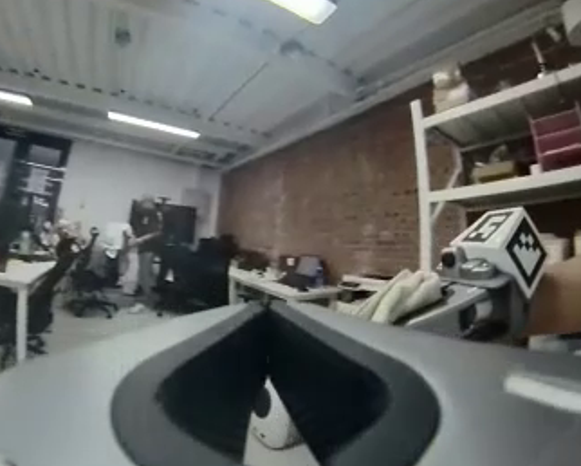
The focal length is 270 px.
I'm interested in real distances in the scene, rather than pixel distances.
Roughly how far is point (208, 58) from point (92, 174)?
3.082m

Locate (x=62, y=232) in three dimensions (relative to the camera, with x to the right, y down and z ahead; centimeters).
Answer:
(-293.0, 13.1, 286.8)

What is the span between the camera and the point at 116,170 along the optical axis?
158.91 inches

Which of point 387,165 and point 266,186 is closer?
point 387,165

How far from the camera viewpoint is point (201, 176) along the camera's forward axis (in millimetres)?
5004

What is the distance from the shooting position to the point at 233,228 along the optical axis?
4.664 m

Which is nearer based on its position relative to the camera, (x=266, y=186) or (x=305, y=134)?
(x=305, y=134)

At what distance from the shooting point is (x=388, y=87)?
219.5 centimetres

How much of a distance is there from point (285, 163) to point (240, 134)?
1034 millimetres

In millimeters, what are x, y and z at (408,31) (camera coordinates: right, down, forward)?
(1063, -1630, 1827)

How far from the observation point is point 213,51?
2.122 metres

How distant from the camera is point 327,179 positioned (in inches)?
117.73

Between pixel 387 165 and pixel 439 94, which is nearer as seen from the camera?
pixel 439 94

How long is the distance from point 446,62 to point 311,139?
1.809 meters

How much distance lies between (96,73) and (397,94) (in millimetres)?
3344

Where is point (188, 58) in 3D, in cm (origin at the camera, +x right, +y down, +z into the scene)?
(-100.3, -171.1, 220.8)

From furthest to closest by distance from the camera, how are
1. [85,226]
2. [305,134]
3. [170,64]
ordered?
[85,226] > [305,134] > [170,64]

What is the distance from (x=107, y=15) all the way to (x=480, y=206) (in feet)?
10.651

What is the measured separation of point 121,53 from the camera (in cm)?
201.9

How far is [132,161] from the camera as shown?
4.188 m

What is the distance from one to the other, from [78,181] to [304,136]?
374.7 centimetres

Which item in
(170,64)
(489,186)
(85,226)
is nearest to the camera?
(489,186)

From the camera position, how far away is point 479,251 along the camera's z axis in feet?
0.848
